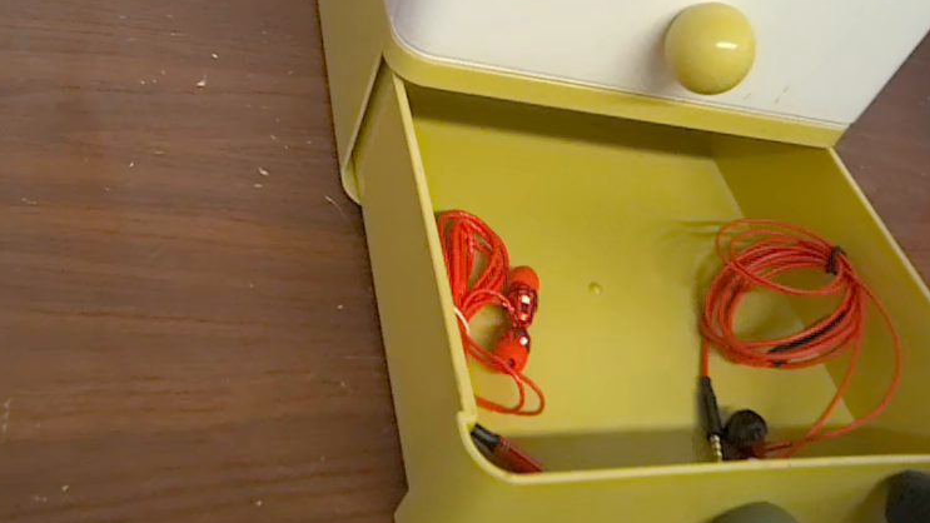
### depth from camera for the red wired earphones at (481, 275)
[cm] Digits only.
31.1

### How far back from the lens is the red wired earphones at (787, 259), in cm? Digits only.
35.5

